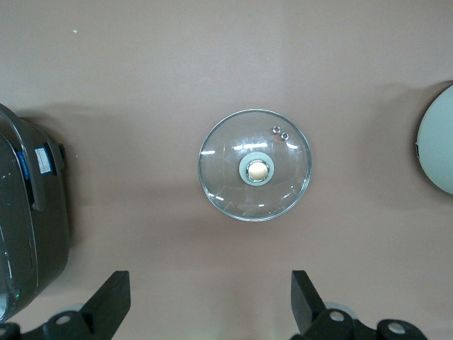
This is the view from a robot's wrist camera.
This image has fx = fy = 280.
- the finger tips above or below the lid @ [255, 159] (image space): below
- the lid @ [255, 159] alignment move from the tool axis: right: 6.3 cm / up: 5.5 cm
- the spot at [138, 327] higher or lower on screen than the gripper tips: lower
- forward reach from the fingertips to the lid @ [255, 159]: 38.8 cm
